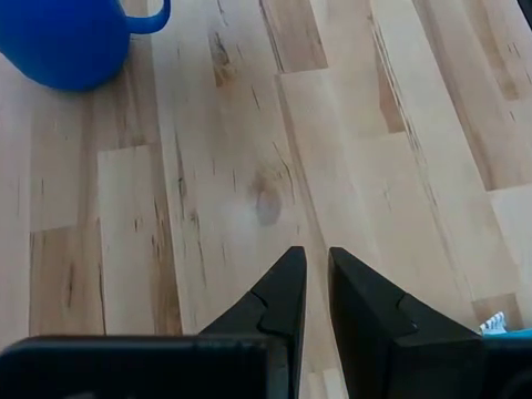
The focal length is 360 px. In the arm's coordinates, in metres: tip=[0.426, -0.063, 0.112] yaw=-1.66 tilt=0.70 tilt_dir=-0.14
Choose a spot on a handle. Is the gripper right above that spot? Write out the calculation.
Handle: at (143, 26)
Spot straight below the gripper: (298, 301)
Offset right in the image ~ -0.112 m
Offset up in the image ~ 0.189 m
Image right, in the arm's axes = (cos(yaw), sin(yaw)) = (cos(-1.66), sin(-1.66)) = (-0.089, -0.996)
Image up, in the arm's axes = (-sin(yaw), cos(yaw)) = (0.996, -0.089)
Move = offset right * image right + offset up * image up = -0.112 * (-0.089, -0.996) + 0.189 * (0.996, -0.089) = (0.198, 0.095) m
New position = tip + move = (0.426, -0.063) + (0.198, 0.095) = (0.624, 0.032) m
Distance to move = sqrt(0.198**2 + 0.095**2) = 0.220 m
Lined up (within 0.02 m)? 0.220 >= 0.02, so no
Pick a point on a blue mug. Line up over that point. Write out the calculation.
Blue mug: at (61, 38)
Spot straight below the gripper: (298, 301)
Offset right in the image ~ -0.142 m
Offset up in the image ~ 0.143 m
Image right, in the arm's axes = (cos(yaw), sin(yaw)) = (cos(-1.66), sin(-1.66)) = (-0.089, -0.996)
Image up, in the arm's axes = (-sin(yaw), cos(yaw)) = (0.996, -0.089)
Move = offset right * image right + offset up * image up = -0.142 * (-0.089, -0.996) + 0.143 * (0.996, -0.089) = (0.155, 0.129) m
New position = tip + move = (0.426, -0.063) + (0.155, 0.129) = (0.581, 0.066) m
Distance to move = sqrt(0.155**2 + 0.129**2) = 0.202 m
Lined up already (within 0.02 m)? 0.202 >= 0.02, so no
